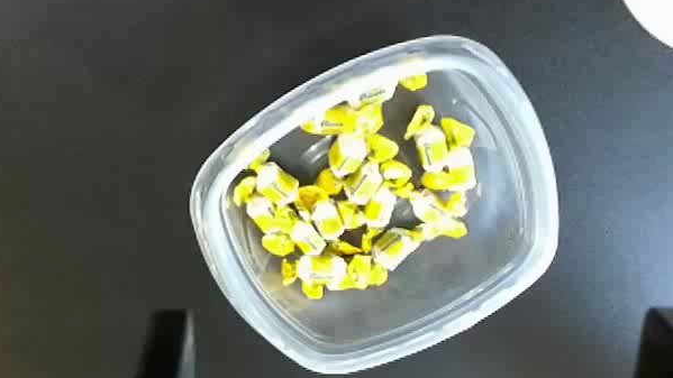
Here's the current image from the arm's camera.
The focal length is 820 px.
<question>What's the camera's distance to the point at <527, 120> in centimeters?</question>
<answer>39.9 cm</answer>
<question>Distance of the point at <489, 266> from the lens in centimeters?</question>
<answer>48.7 cm</answer>
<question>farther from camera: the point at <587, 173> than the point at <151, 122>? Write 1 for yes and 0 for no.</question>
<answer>1</answer>
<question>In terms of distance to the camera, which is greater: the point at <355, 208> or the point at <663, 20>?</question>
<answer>The point at <355, 208></answer>
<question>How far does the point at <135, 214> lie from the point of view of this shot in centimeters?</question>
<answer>43.6 cm</answer>
